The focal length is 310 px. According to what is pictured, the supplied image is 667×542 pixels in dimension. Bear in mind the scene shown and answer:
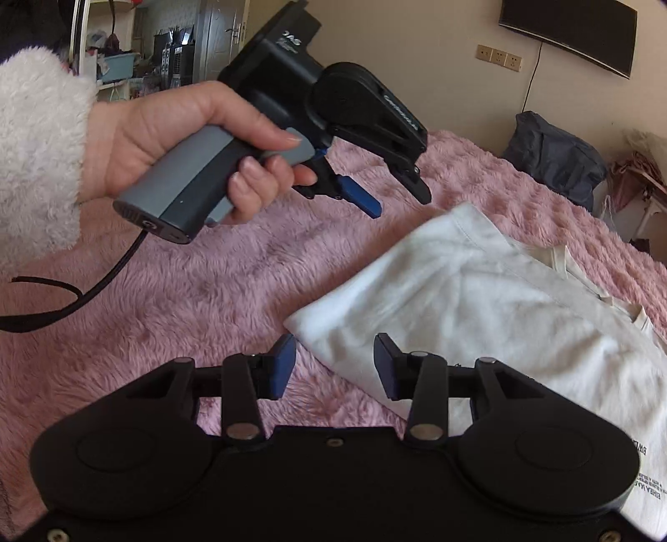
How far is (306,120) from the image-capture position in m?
0.184

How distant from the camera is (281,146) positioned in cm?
17.0

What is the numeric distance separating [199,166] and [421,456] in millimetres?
157

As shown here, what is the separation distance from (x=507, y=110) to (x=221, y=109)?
1.691 meters

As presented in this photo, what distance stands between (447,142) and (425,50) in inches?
48.86

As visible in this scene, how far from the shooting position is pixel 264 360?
3.75 inches

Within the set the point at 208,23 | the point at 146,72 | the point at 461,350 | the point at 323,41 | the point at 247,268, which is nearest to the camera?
the point at 461,350

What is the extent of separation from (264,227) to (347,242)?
87 millimetres

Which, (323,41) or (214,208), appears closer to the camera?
(214,208)

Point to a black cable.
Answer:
(85, 299)

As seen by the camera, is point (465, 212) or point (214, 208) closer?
point (214, 208)

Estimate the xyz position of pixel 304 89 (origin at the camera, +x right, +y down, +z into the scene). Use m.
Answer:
(-0.019, -0.109, 0.166)

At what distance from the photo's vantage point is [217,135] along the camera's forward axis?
15.2cm

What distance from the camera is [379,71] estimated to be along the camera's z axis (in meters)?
1.651

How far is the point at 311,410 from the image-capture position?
17.4cm

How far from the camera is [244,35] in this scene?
6.275ft

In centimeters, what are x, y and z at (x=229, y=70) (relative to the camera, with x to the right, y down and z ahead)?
(-6.5, -12.2, 15.4)

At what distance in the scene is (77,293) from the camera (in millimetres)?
193
